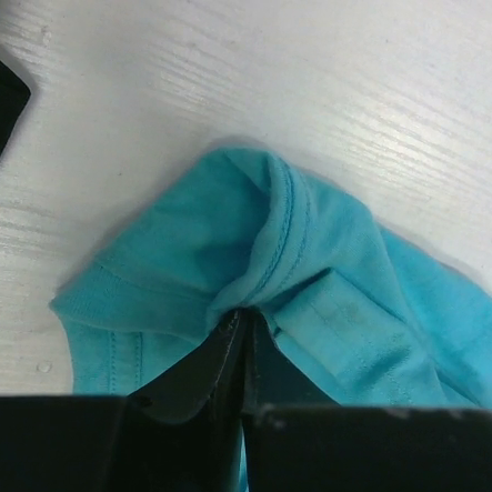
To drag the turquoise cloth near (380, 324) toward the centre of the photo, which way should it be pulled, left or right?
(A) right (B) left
B
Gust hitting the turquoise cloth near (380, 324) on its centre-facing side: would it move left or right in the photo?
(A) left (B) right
B
